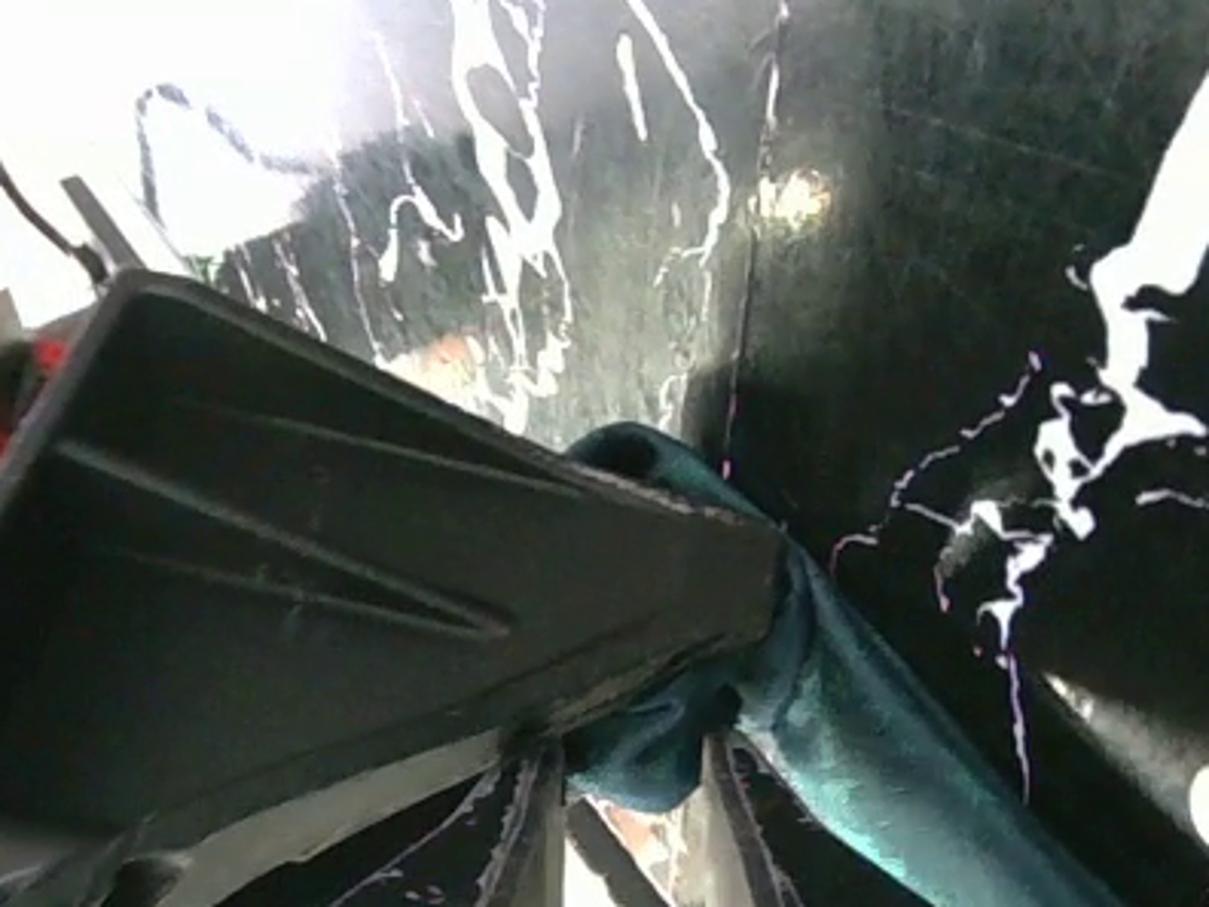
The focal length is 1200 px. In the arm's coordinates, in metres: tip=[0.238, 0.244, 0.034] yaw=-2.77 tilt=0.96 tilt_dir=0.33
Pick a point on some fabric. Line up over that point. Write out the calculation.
Fabric: at (822, 697)
Where the gripper would land: (633, 745)
Error right in the picture ≈ 0.012 m
Error up in the picture ≈ 0.006 m
Picture right, in the arm's axes = (cos(yaw), sin(yaw)) = (cos(-2.77), sin(-2.77)) = (-0.932, -0.363)
Picture up, in the arm's axes = (-sin(yaw), cos(yaw)) = (0.363, -0.932)
Move = error right · picture right + error up · picture up = 0.012 · (-0.932, -0.363) + 0.006 · (0.363, -0.932) = (-0.009, -0.010) m
New position = tip + move = (0.238, 0.244) + (-0.009, -0.010) = (0.229, 0.234) m
Distance to move = √((-0.009)² + (-0.010)²) = 0.013 m
Lined up before moving (within 0.02 m)? 0.013 < 0.02, so yes
